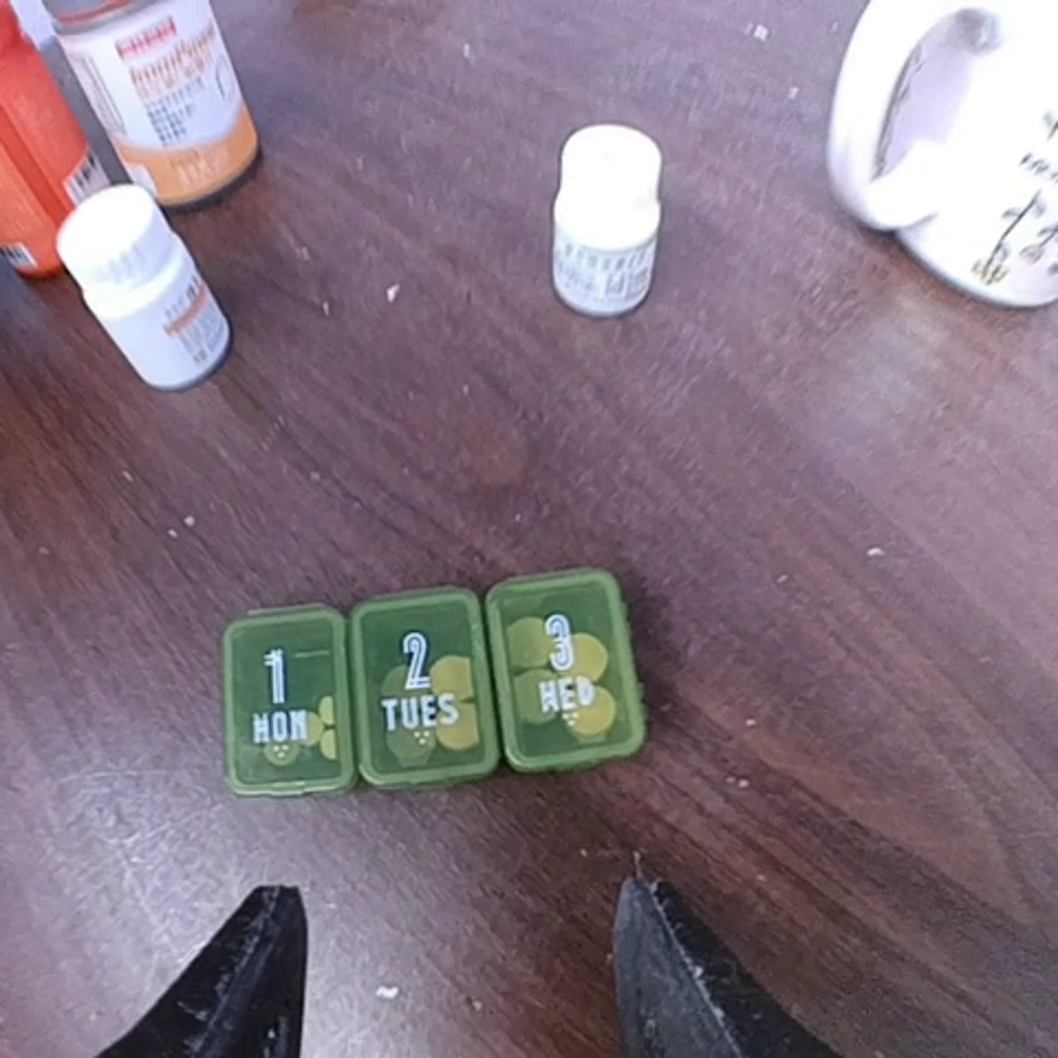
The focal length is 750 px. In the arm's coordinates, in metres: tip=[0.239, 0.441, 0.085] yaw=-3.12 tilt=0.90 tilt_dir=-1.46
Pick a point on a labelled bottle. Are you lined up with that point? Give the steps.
Labelled bottle: pixel (159, 89)
Where the gripper would land, going straight down: (496, 910)
Offset right in the picture ≈ -0.096 m
Offset up in the picture ≈ 0.233 m
Picture right, in the arm's axes = (cos(yaw), sin(yaw)) = (cos(-3.12), sin(-3.12)) = (-1.000, -0.022)
Picture up, in the arm's axes = (-sin(yaw), cos(yaw)) = (0.022, -1.000)
Move = offset right × picture right + offset up × picture up = -0.096 × (-1.000, -0.022) + 0.233 × (0.022, -1.000) = (0.101, -0.231) m
Goal = tip + move = (0.239, 0.441) + (0.101, -0.231) = (0.340, 0.210) m
Length of the move = √(0.101² + (-0.231)²) = 0.252 m
Lined up (within 0.02 m)? 0.252 ≥ 0.02, so no
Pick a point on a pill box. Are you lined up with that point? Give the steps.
Pill box: pixel (435, 688)
Where the gripper would land, going straight down: (496, 910)
Offset right in the picture ≈ -0.009 m
Offset up in the picture ≈ 0.046 m
Picture right, in the arm's axes = (cos(yaw), sin(yaw)) = (cos(-3.12), sin(-3.12)) = (-1.000, -0.022)
Picture up, in the arm's axes = (-sin(yaw), cos(yaw)) = (0.022, -1.000)
Move = offset right × picture right + offset up × picture up = -0.009 × (-1.000, -0.022) + 0.046 × (0.022, -1.000) = (0.010, -0.046) m
Goal = tip + move = (0.239, 0.441) + (0.010, -0.046) = (0.249, 0.395) m
Length of the move = √(0.010² + (-0.046)²) = 0.047 m
Lined up (within 0.02 m)? 0.047 ≥ 0.02, so no
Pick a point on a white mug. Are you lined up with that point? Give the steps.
White mug: pixel (1012, 133)
Where the gripper would land, going straight down: (496, 910)
Offset right in the picture ≈ 0.161 m
Offset up in the picture ≈ 0.169 m
Picture right, in the arm's axes = (cos(yaw), sin(yaw)) = (cos(-3.12), sin(-3.12)) = (-1.000, -0.022)
Picture up, in the arm's axes = (-sin(yaw), cos(yaw)) = (0.022, -1.000)
Move = offset right × picture right + offset up × picture up = 0.161 × (-1.000, -0.022) + 0.169 × (0.022, -1.000) = (-0.157, -0.173) m
Goal = tip + move = (0.239, 0.441) + (-0.157, -0.173) = (0.082, 0.268) m
Length of the move = √((-0.157)² + (-0.173)²) = 0.234 m
Lined up (within 0.02 m)? 0.234 ≥ 0.02, so no
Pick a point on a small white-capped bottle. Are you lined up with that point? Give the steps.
Small white-capped bottle: pixel (146, 283)
Where the gripper would land, going straight down: (496, 910)
Offset right in the picture ≈ -0.084 m
Offset up in the picture ≈ 0.150 m
Picture right, in the arm's axes = (cos(yaw), sin(yaw)) = (cos(-3.12), sin(-3.12)) = (-1.000, -0.022)
Picture up, in the arm's axes = (-sin(yaw), cos(yaw)) = (0.022, -1.000)
Move = offset right × picture right + offset up × picture up = -0.084 × (-1.000, -0.022) + 0.150 × (0.022, -1.000) = (0.087, -0.148) m
Goal = tip + move = (0.239, 0.441) + (0.087, -0.148) = (0.326, 0.293) m
Length of the move = √(0.087² + (-0.148)²) = 0.172 m
Lined up (within 0.02 m)? 0.172 ≥ 0.02, so no
